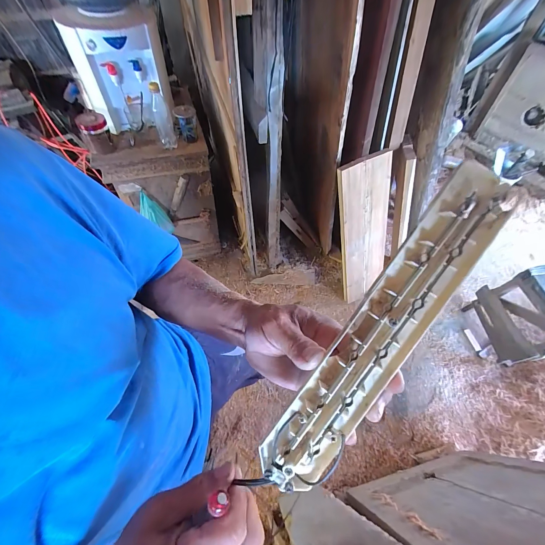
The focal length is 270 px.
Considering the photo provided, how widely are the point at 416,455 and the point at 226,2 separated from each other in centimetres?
154.9

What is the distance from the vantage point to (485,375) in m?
1.305

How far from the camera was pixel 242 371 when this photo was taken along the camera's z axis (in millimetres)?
688

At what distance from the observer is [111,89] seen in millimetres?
1076

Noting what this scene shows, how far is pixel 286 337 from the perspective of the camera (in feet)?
0.739

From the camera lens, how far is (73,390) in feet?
0.642

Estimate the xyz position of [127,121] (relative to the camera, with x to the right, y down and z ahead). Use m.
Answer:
(-0.617, -0.641, 1.153)

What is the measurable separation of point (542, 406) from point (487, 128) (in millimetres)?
1917

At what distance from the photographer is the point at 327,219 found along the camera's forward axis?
1.312 meters

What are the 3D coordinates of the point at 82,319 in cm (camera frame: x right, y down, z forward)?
(-14.5, 3.6, 20.8)

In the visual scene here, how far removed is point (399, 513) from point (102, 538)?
696 mm

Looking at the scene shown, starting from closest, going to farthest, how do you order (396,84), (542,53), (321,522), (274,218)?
1. (321,522)
2. (396,84)
3. (274,218)
4. (542,53)

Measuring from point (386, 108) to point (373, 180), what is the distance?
0.229 m

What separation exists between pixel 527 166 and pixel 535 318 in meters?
1.332

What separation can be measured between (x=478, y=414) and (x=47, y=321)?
5.038ft

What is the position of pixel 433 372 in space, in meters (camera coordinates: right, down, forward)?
(0.749, 0.462, 1.262)

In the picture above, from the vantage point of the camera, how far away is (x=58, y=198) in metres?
0.213

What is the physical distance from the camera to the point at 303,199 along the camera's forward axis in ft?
4.493

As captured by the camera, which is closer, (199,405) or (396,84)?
(199,405)

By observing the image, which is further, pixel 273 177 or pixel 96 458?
pixel 273 177

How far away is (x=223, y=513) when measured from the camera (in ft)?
0.627

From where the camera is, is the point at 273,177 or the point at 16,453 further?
the point at 273,177

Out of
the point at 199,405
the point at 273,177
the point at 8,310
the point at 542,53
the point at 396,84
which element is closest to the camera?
the point at 8,310
